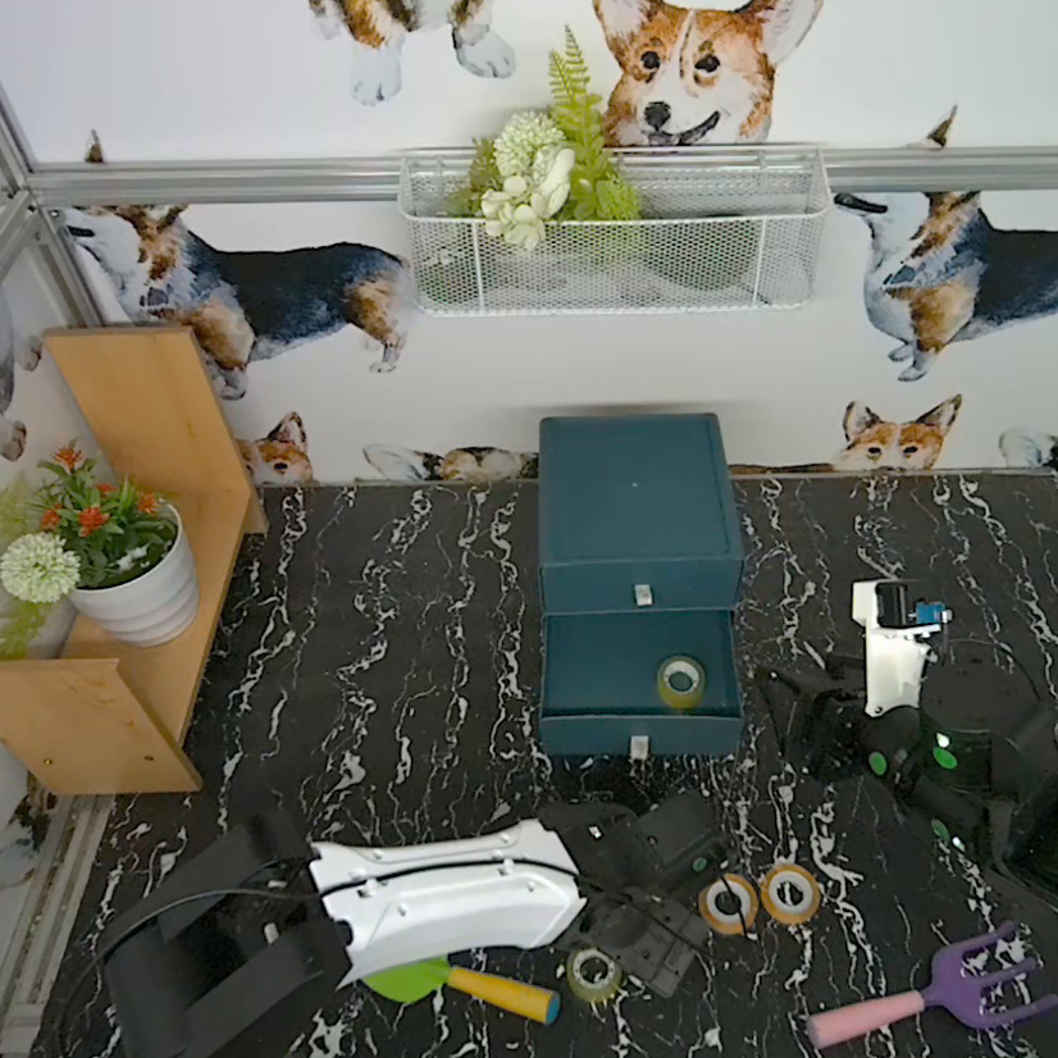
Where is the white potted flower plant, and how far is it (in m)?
(71, 539), 0.889 m
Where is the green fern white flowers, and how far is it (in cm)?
(537, 169), 80.4 cm
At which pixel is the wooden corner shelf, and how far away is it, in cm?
(108, 714), 83.9 cm
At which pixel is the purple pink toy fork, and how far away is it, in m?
(961, 990), 0.839 m
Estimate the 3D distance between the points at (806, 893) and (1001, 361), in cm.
67.7
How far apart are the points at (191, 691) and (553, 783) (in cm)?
37.4
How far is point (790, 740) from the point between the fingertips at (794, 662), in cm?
9.2
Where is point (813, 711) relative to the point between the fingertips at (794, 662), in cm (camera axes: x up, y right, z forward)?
-2.4, -0.7, -9.2
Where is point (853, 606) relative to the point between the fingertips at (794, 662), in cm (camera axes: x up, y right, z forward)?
4.8, 2.3, -8.3
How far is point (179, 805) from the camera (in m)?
0.957
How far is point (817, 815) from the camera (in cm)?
94.7
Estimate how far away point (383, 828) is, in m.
0.942
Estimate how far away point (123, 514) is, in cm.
91.6
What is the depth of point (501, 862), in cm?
56.2
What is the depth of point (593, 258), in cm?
88.4
